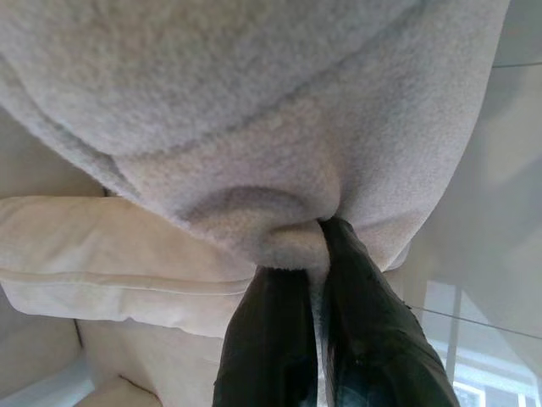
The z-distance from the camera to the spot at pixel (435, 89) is 3 inches.
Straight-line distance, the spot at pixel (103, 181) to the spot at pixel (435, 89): 3 inches.
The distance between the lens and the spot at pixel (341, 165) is 3 inches.
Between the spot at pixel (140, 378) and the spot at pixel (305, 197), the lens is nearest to the spot at pixel (305, 197).
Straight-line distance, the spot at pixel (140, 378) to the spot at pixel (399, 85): 42 inches.
